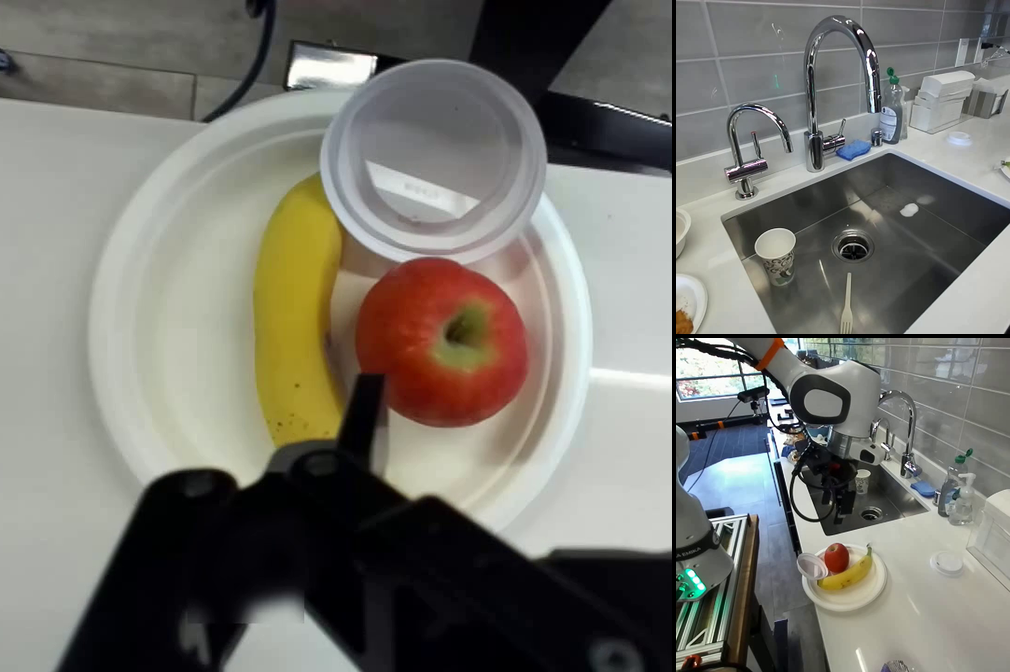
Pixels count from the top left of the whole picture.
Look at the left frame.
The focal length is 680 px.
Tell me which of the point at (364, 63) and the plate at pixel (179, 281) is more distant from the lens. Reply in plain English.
Between the plate at pixel (179, 281) and the point at (364, 63), the one that lies farther from the camera is the point at (364, 63).
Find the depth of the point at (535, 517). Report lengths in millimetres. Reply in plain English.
From the viewpoint of this photo, the point at (535, 517) is 325 millimeters away.
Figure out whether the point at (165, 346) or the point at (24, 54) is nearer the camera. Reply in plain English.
Between the point at (24, 54) and the point at (165, 346), the one that comes first in depth is the point at (165, 346).
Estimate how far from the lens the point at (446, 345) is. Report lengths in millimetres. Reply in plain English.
Seen from the camera, the point at (446, 345) lies at a depth of 260 millimeters.
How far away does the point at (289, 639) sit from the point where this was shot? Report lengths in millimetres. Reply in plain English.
As far as I can tell, the point at (289, 639) is 345 millimeters from the camera.
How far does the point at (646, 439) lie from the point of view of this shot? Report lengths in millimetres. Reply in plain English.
The camera sees the point at (646, 439) at a depth of 316 millimeters.
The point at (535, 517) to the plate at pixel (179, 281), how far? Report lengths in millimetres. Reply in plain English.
Measured point to point, the point at (535, 517) and the plate at pixel (179, 281) are 204 millimeters apart.
